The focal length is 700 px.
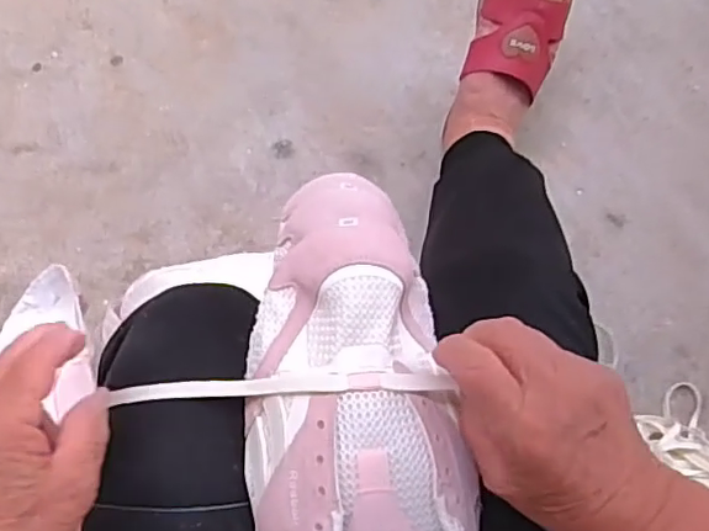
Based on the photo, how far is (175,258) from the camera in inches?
31.37

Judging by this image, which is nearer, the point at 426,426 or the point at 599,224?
the point at 426,426

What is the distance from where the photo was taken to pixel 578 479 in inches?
11.85

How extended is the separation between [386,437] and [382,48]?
605 mm

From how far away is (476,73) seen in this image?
71.1cm

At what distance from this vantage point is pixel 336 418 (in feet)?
1.120

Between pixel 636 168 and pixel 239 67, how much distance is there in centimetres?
46.9

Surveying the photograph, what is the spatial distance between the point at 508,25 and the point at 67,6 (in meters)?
0.518

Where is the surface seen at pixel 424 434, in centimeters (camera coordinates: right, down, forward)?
(3.4, 8.4, 34.5)

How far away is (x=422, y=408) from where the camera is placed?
1.152ft

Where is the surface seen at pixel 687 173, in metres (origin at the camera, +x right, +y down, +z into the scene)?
(0.370, -0.101, 0.827)

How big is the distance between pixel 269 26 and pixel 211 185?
200mm

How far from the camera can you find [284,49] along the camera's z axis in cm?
84.2

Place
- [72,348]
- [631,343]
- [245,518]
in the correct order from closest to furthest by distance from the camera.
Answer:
[72,348], [245,518], [631,343]

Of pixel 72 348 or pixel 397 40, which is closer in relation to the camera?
pixel 72 348

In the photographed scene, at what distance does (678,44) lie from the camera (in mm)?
861

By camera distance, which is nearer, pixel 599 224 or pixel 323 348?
pixel 323 348

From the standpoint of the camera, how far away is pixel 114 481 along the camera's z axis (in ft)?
1.196

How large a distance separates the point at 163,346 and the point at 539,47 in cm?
49.5

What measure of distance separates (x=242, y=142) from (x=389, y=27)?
0.715ft

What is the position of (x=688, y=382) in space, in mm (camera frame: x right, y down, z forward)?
(357, 128, 775)

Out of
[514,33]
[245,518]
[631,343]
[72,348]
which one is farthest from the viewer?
[631,343]

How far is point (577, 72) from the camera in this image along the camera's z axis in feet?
2.782
